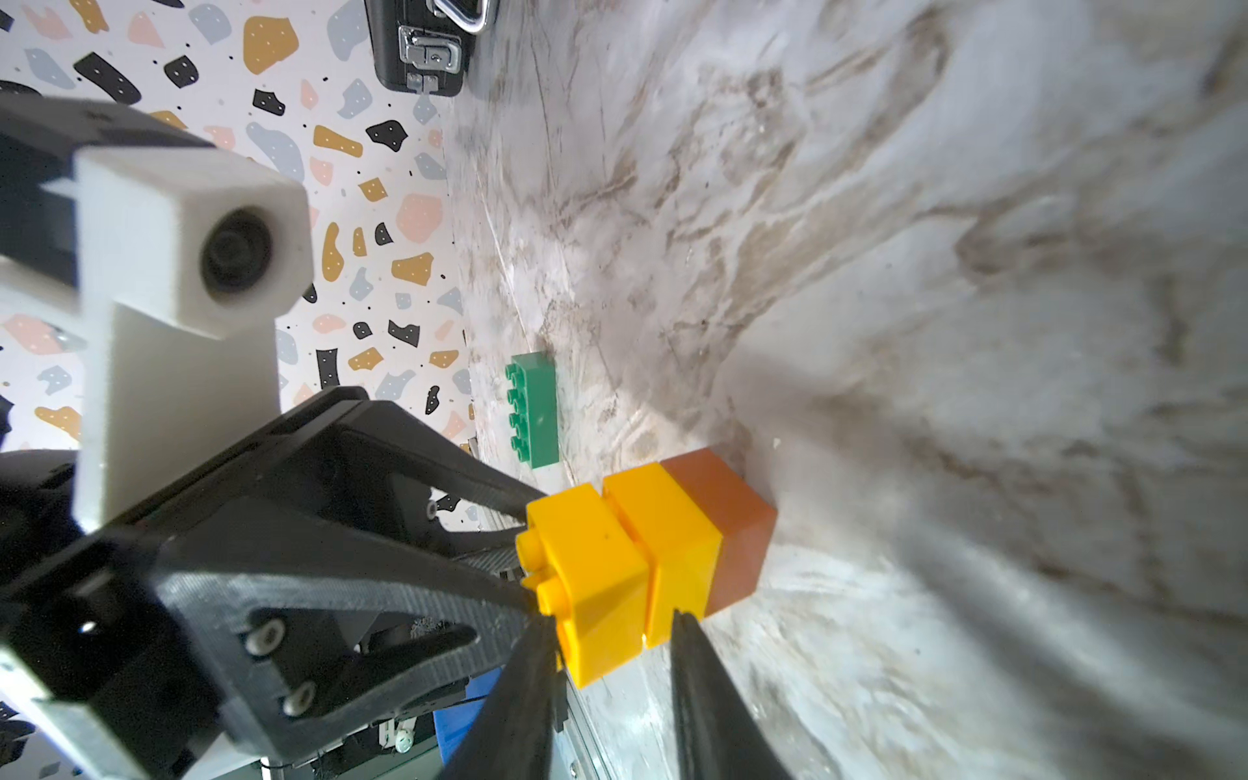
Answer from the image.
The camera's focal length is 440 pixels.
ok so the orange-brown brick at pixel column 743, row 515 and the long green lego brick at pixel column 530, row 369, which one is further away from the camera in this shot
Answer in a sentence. My answer is the long green lego brick.
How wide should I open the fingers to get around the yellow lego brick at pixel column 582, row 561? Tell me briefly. Close to 1.0 inches.
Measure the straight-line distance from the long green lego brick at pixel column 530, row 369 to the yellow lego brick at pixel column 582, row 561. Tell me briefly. Straight line: 6.8 inches.
